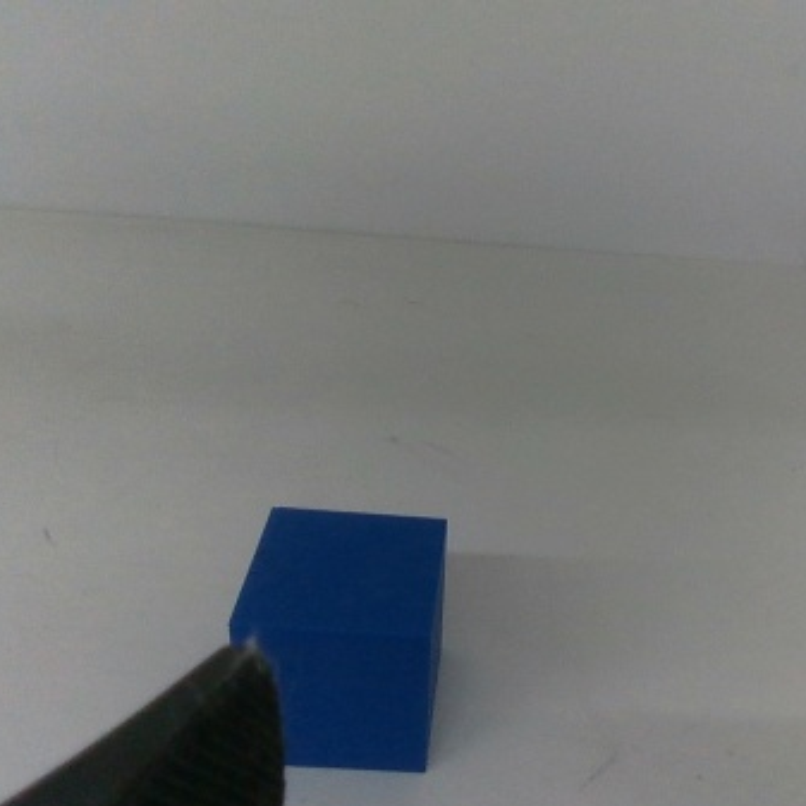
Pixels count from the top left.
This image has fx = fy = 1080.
What's the depth to the small matte blue cube, in inches? Roughly is fine. -> 11 in
